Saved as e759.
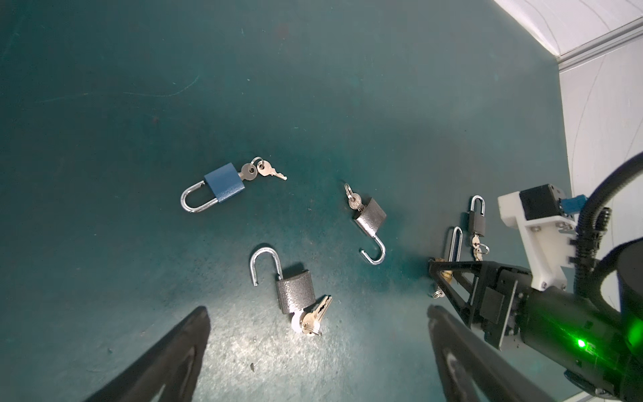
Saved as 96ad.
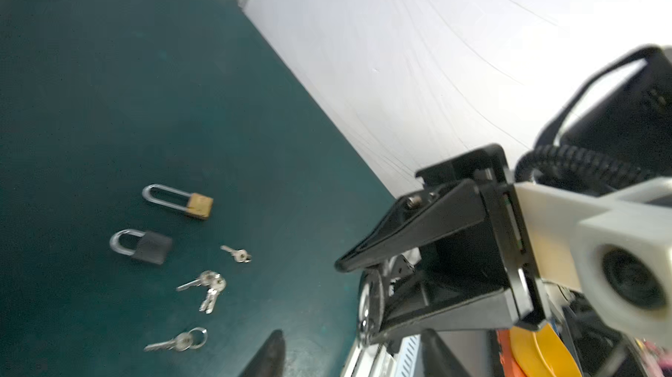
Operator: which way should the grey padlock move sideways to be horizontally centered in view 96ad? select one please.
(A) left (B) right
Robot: (B) right
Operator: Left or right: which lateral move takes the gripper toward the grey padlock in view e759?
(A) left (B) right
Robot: (B) right
